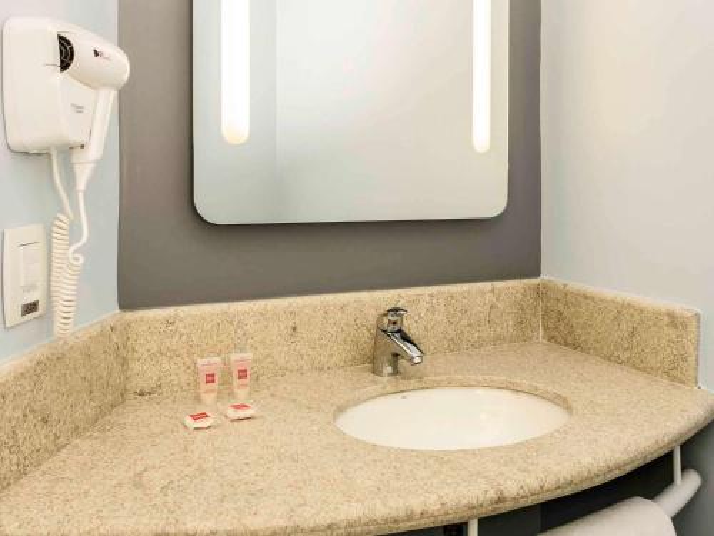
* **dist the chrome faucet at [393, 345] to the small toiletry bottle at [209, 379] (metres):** 0.4
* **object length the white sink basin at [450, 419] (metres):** 0.5
